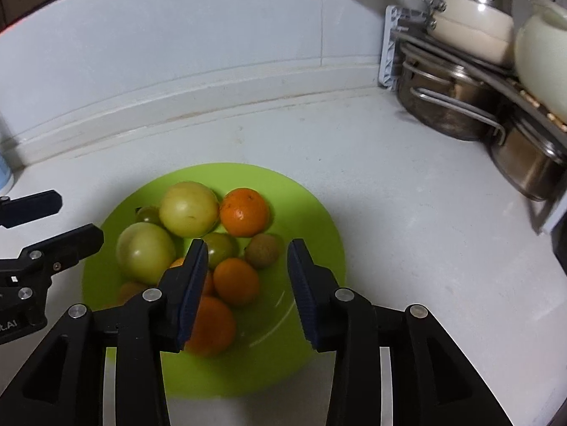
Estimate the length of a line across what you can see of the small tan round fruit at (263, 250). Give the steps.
True size ≈ 2.5 cm
Opposite edges: (250, 240), (276, 260)
Size in pixels = sqrt((276 - 250)^2 + (260 - 240)^2) = 33 px
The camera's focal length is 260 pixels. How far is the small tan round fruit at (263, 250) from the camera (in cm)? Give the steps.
Depth = focal length * true size / size in pixels = 260 * 2.5 / 33 = 19.7 cm
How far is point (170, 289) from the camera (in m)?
0.082
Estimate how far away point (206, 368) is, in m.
0.131
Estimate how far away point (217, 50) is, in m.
0.354
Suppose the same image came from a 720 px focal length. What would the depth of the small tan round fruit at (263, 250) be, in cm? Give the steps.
Depth = focal length * true size / size in pixels = 720 * 2.5 / 33 = 54.5 cm
